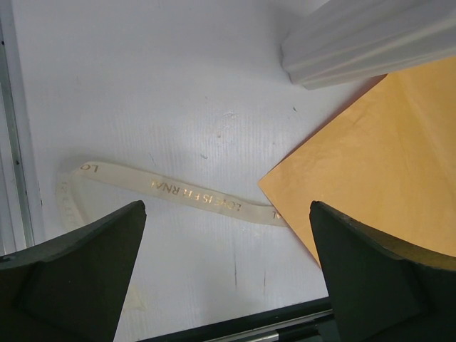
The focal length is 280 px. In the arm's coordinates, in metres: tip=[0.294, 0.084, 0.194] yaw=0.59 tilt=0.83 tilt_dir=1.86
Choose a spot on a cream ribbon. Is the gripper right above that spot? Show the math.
Cream ribbon: at (192, 194)
Where the gripper would land: (180, 175)
Error right in the image ~ 0.012 m
Error up in the image ~ -0.023 m
Image right, in the arm's axes = (cos(yaw), sin(yaw)) = (cos(0.59), sin(0.59)) = (0.831, 0.556)
Image up, in the arm's axes = (-sin(yaw), cos(yaw)) = (-0.556, 0.831)
Move = error right * image right + error up * image up = 0.012 * (0.831, 0.556) + (-0.023) * (-0.556, 0.831) = (0.023, -0.012) m
New position = tip + move = (0.294, 0.084) + (0.023, -0.012) = (0.317, 0.072) m
Length of the move = sqrt(0.023**2 + (-0.012)**2) = 0.026 m
Lined up (within 0.02 m)? 0.026 >= 0.02, so no
